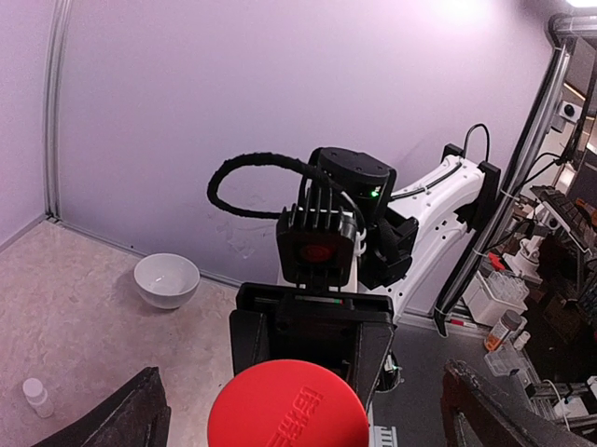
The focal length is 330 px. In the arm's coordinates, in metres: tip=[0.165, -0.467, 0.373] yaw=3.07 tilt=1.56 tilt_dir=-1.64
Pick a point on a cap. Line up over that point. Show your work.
Cap: at (287, 407)
Spot straight below the gripper: (303, 386)
Error right in the image ≈ -0.004 m
Error up in the image ≈ -0.006 m
Image right, in the arm's axes = (cos(yaw), sin(yaw)) = (cos(3.07), sin(3.07)) = (-0.997, 0.072)
Image up, in the arm's axes = (-sin(yaw), cos(yaw)) = (-0.072, -0.997)
Move = error right × image right + error up × image up = -0.004 × (-0.997, 0.072) + (-0.006) × (-0.072, -0.997) = (0.004, 0.006) m
Target = tip + move = (0.165, -0.467) + (0.004, 0.006) = (0.169, -0.461) m
Length of the move = √(0.004² + 0.006²) = 0.007 m
Lined up before moving (within 0.02 m)? 0.007 < 0.02, so yes
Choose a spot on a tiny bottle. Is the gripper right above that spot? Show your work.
Tiny bottle: at (35, 397)
Spot straight below the gripper: (303, 386)
Error right in the image ≈ -0.257 m
Error up in the image ≈ 0.089 m (measured in the arm's xy plane; from this camera angle, the point appears below the landing spot)
Image right, in the arm's axes = (cos(yaw), sin(yaw)) = (cos(3.07), sin(3.07)) = (-0.997, 0.072)
Image up, in the arm's axes = (-sin(yaw), cos(yaw)) = (-0.072, -0.997)
Move = error right × image right + error up × image up = -0.257 × (-0.997, 0.072) + 0.089 × (-0.072, -0.997) = (0.250, -0.107) m
Target = tip + move = (0.165, -0.467) + (0.250, -0.107) = (0.415, -0.574) m
Length of the move = √(0.250² + (-0.107)²) = 0.272 m
Lined up (within 0.02 m)? 0.272 ≥ 0.02, so no
